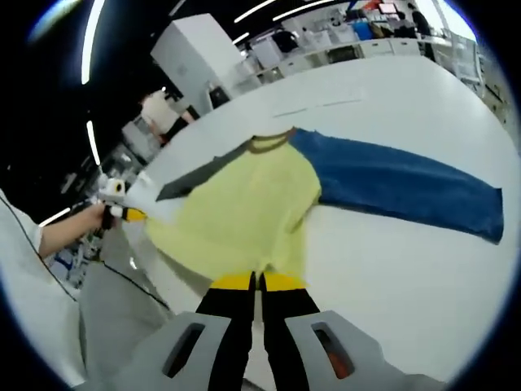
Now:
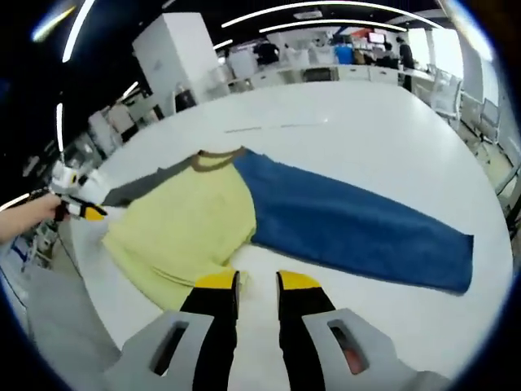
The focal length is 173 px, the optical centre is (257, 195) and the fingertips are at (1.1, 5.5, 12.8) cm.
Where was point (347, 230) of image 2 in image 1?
[397, 185]
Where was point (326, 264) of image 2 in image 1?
[386, 213]
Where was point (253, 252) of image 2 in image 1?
[322, 211]
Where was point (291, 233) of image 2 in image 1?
[352, 191]
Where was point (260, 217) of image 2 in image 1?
[323, 182]
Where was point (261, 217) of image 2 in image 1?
[324, 183]
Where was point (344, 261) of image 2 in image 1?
[400, 210]
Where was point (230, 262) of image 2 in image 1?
[303, 223]
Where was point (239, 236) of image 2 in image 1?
[308, 199]
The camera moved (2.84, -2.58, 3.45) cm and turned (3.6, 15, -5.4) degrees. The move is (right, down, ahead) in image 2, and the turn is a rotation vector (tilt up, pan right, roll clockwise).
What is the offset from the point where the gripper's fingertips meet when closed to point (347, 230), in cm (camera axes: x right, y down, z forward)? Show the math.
In image 1: (397, 185)
Lens distortion: too large to triangulate
Depth by eye ≈ 17.4 cm
Right of the camera ≈ 10.2 cm
Down from the camera ≈ 3.9 cm
From the fingertips = (right, down, depth) - fingertips = (10.2, 3.9, 17.4) - (1.1, 5.5, 12.8) = (9.1, -1.6, 4.6) cm
Is that point where the fingertips would close? no
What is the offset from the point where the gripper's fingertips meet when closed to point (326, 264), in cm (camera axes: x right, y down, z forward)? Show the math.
In image 1: (386, 213)
Lens distortion: large, but it mostly cancels out here
With the camera's turn undone = (386, 213) rotated by (-3.6, -15, 5.4) degrees = (324, 229)
Parallax in y = 229 - 264 = -35 px
Pixels from centre = 229 - 195 = 34 px
Depth = (focal length * move down - pixels from centre * move ahead) / parallax = (173 * (-2.58) - 34 * 3.45) / (-35) = (-446.34 - 117.3) / (-35) = -563.64 / (-35) = 16.1 cm
Right of the camera ≈ 7.2 cm
Down from the camera ≈ 7.2 cm
From the fingertips = (right, down, depth) - fingertips = (7.2, 7.2, 16.1) - (1.1, 5.5, 12.8) = (6.1, 1.7, 3.3) cm
Is that point where the fingertips would close? no
